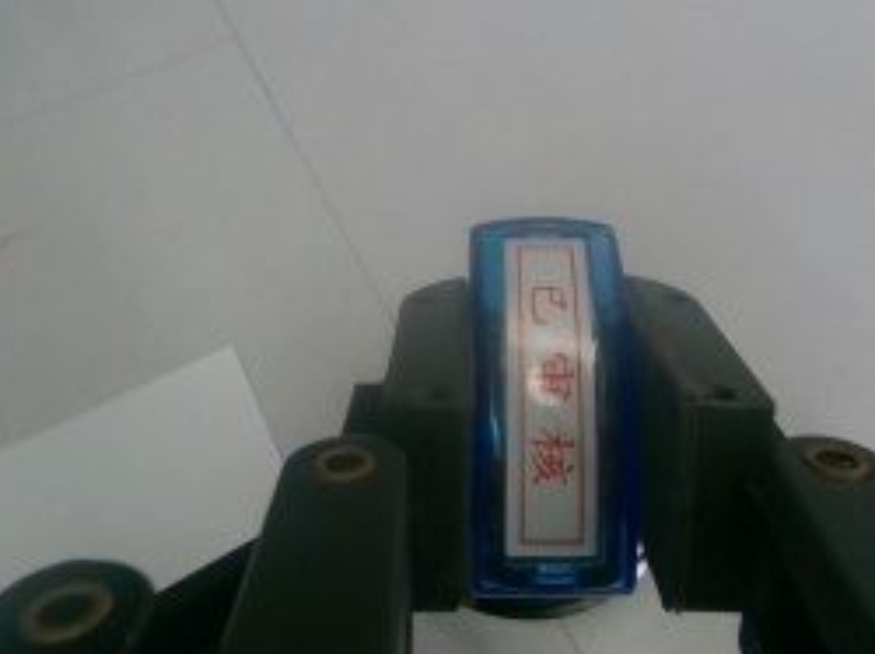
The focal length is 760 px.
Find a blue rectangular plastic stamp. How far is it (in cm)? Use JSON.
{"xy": [554, 389], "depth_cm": 9.1}
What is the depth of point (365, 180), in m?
0.208
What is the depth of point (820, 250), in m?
0.202
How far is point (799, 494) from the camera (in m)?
0.067
